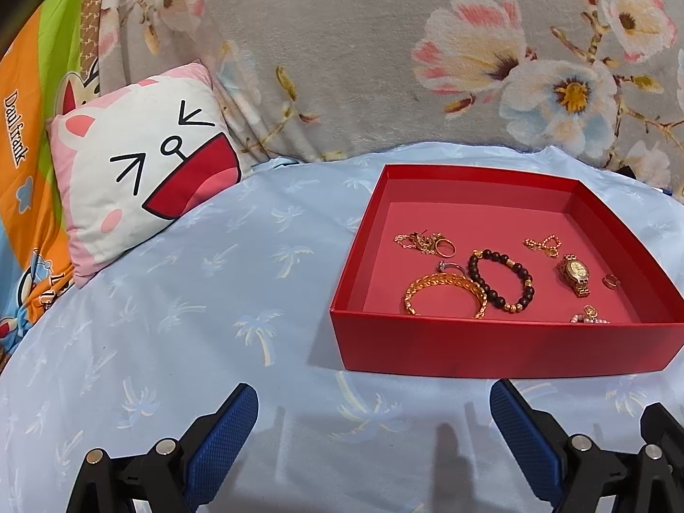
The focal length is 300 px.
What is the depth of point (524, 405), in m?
0.08
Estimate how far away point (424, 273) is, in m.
0.23
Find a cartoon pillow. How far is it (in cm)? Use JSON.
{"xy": [145, 151], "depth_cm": 30.7}
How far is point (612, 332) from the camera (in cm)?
11.8
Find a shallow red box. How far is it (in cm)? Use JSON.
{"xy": [481, 208], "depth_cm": 31.6}
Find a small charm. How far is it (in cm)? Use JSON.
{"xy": [423, 242], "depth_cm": 26.4}
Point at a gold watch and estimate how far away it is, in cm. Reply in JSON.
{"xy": [575, 273], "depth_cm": 20.0}
